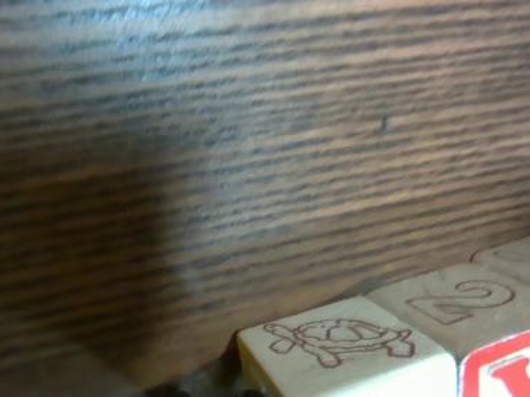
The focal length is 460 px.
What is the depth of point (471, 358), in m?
0.077
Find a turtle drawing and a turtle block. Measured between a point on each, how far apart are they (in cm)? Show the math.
Turtle drawing: at (327, 338), depth: about 8.9 cm
Turtle block: at (350, 370), depth: about 7.9 cm
Difference in the image plane: about 0.4 cm
Depth difference = 8.9 - 7.9 = 1.0 cm
Distance = sqrt(difference in the image plane^2 + depth difference^2) = sqrt(0.4^2 + 1.0^2) = 1.1 cm
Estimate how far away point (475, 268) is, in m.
0.103
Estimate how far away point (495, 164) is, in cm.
10.4
